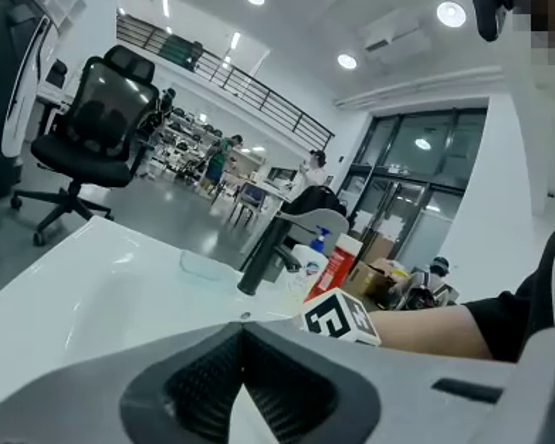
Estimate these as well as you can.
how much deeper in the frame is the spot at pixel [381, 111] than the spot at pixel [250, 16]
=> 4.0 ft
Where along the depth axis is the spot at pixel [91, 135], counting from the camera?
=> 3.2 ft
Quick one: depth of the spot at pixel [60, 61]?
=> 5.0 ft
